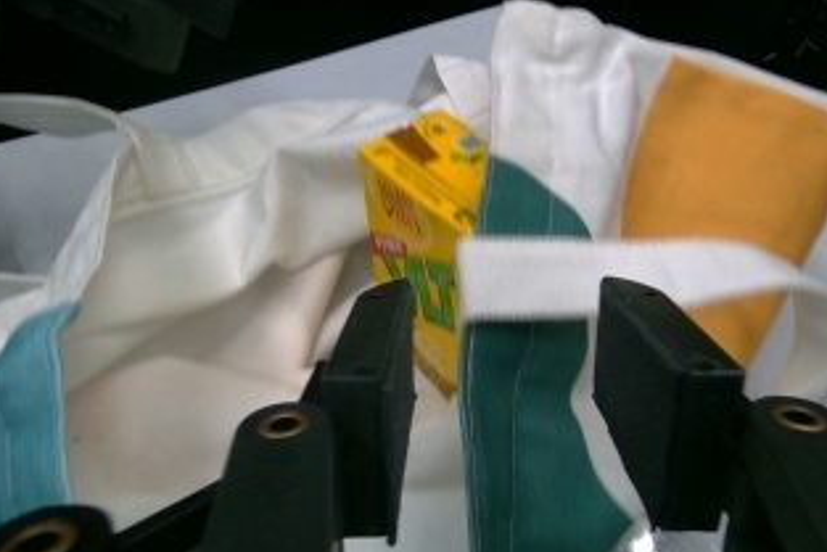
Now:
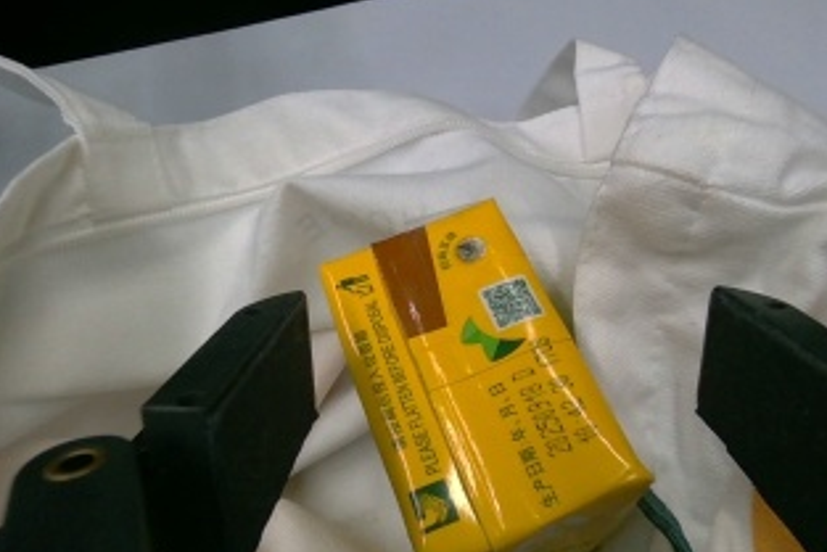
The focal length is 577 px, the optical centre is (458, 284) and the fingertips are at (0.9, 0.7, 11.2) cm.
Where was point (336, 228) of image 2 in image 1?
[315, 181]
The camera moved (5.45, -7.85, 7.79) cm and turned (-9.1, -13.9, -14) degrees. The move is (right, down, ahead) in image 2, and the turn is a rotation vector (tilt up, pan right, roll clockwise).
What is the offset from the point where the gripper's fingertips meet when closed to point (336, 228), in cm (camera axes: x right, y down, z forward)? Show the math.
In image 1: (315, 181)
Lens distortion: small
Corrected for the turn = (315, 181) rotated by (9.1, 13.9, 14) degrees = (494, 72)
Parallax in x = 494 − 336 = 158 px
Pixels from centre = 494 − 458 = 36 px
Depth = (focal length × move right − pixels from centre × move ahead) / parallax = (577 × 5.45 − 36 × 7.79) / 158 = (3144.65 − 280.44) / 158 = 2864.21 / 158 = 18.1 cm
Right of the camera = (x − centre x) × depth / focal length = (336 − 458) × 18.1 / 577 = -3.8 cm
Down from the camera = (y − centre y) × depth / focal length = (228 − 284) × 18.1 / 577 = -1.8 cm
Offset = (right, down, depth) − fingertips = (-3.8, -1.8, 18.1) − (0.9, 0.7, 11.2) = (-4.7, -2.5, 6.9) cm
Would closing now pinch that exact spot? no
